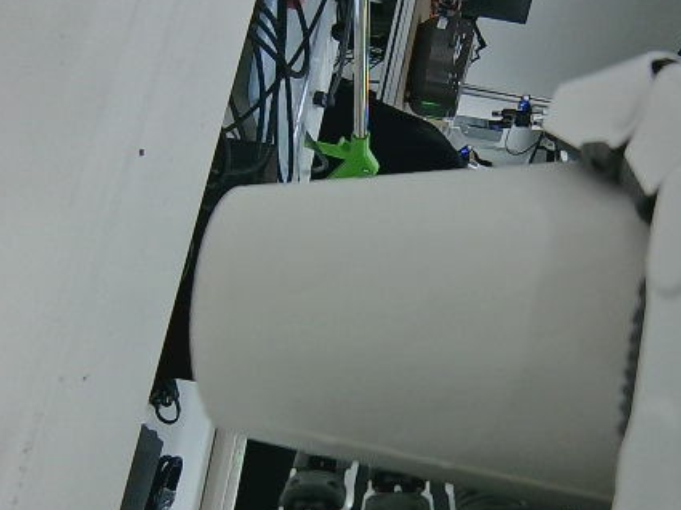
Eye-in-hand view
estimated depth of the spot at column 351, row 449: 0.128 m
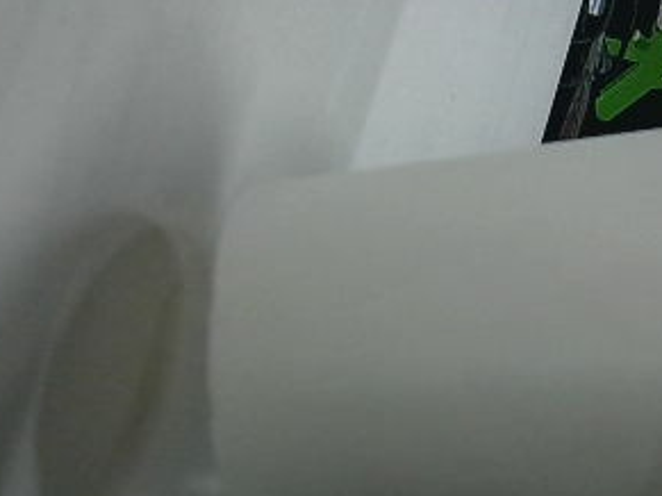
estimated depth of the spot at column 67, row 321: 0.142 m
